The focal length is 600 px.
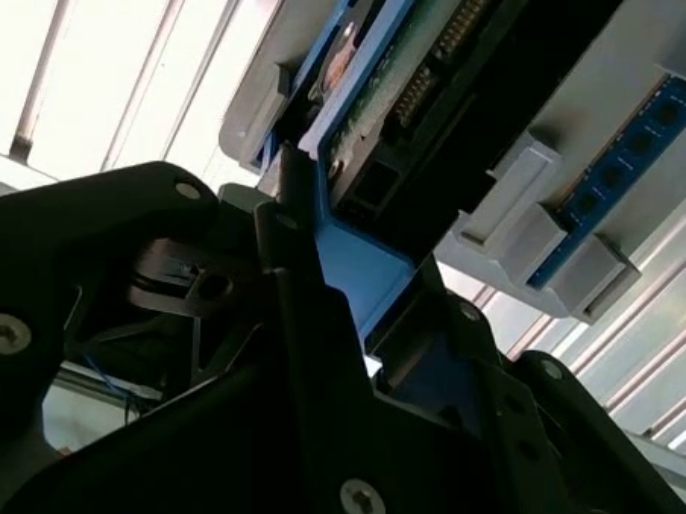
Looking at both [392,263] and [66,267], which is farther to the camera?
[392,263]

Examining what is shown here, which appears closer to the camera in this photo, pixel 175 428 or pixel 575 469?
pixel 175 428

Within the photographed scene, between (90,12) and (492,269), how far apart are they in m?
0.22

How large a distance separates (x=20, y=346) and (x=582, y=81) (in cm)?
25.4

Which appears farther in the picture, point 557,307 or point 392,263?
point 557,307

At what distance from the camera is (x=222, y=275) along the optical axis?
0.346 feet

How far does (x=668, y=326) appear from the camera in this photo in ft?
1.12

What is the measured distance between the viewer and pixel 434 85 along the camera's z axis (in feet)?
0.36

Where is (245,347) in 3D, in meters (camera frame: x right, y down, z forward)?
(-0.015, 0.014, 0.093)

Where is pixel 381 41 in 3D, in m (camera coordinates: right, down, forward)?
(0.008, -0.048, 0.134)

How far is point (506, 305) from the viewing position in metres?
0.33

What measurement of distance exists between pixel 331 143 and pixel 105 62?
151mm

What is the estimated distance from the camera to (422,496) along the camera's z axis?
0.248ft

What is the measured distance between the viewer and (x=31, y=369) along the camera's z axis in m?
0.06

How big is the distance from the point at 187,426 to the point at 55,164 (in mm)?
238

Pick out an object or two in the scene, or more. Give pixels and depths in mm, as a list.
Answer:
- disk (468, 46): 106 mm

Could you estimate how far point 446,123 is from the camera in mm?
112

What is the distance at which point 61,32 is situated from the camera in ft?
0.79
